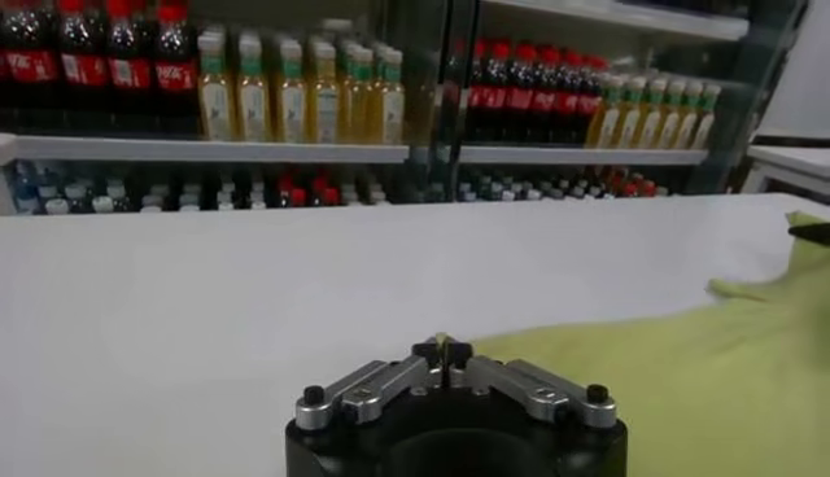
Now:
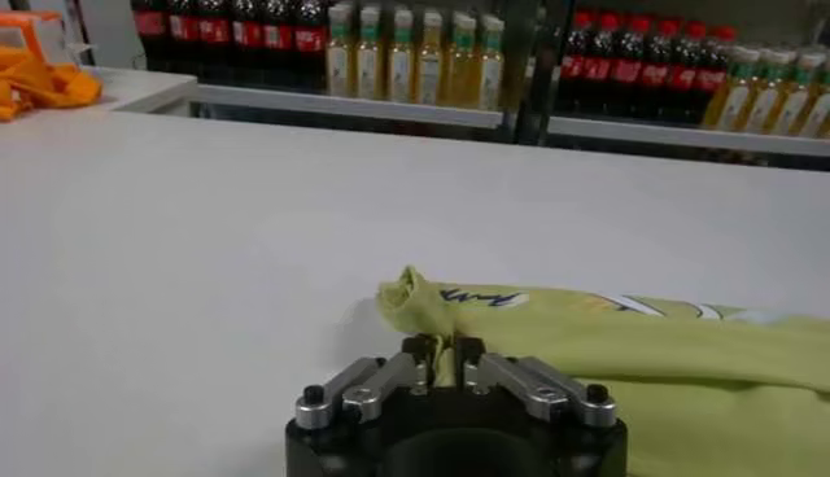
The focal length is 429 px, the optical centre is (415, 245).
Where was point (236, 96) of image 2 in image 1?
[79, 149]
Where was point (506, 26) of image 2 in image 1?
[404, 57]
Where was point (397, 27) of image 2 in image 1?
[285, 60]
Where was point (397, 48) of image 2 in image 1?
[287, 83]
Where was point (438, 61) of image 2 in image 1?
[336, 96]
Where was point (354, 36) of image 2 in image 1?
[232, 71]
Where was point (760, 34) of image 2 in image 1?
[609, 59]
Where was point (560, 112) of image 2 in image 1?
[465, 141]
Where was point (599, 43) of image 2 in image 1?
[494, 73]
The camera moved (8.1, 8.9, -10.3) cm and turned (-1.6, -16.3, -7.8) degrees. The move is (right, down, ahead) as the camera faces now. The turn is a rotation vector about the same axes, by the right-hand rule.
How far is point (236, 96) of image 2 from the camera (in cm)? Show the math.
Same point in image 1: (79, 149)
Lens distortion: small
Corrected for the turn = (79, 149) rotated by (1.6, 16.3, 7.8) degrees = (255, 121)
Parallax in y = 121 - 96 = 25 px
Pixels from centre = 121 - 245 = -124 px
Depth = (focal length × move down - pixels from centre × move ahead) / parallax = (429 × 8.9 - (-124) × (-10.3)) / 25 = (3818.1 - 1277.2) / 25 = 2540.9 / 25 = 101.6 cm
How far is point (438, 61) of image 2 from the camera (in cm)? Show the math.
Same point in image 1: (336, 96)
Lens distortion: small
Corrected for the turn = (336, 96) rotated by (1.6, 16.3, 7.8) degrees = (480, 82)
Parallax in x = 480 - 438 = 42 px
Pixels from centre = 480 - 415 = 65 px
Depth = (focal length × move right - pixels from centre × move ahead) / parallax = (429 × 8.1 - 65 × (-10.3)) / 42 = (3474.9 - (-669.5)) / 42 = 4144.4 / 42 = 98.7 cm
